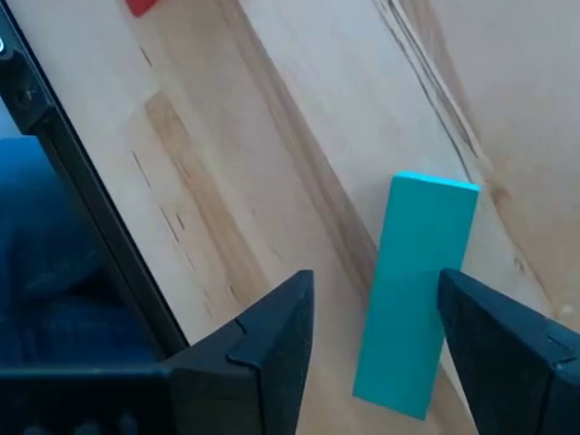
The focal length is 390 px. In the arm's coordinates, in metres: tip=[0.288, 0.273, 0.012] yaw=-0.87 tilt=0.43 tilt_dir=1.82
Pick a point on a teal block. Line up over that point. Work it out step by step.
Teal block: pixel (418, 290)
Where the gripper would land: (391, 279)
Offset right in the picture ≈ 0.009 m
Offset up in the picture ≈ -0.002 m
Picture right, in the arm's axes = (cos(yaw), sin(yaw)) = (cos(-0.87), sin(-0.87)) = (0.645, -0.764)
Picture up, in the arm's axes = (-sin(yaw), cos(yaw)) = (0.764, 0.645)
Move = offset right × picture right + offset up × picture up = 0.009 × (0.645, -0.764) + (-0.002) × (0.764, 0.645) = (0.004, -0.008) m
Target = tip + move = (0.288, 0.273) + (0.004, -0.008) = (0.292, 0.265) m
Distance to move = √(0.004² + (-0.008)²) = 0.009 m
Lined up before the move (within 0.02 m)? 0.009 < 0.02, so yes
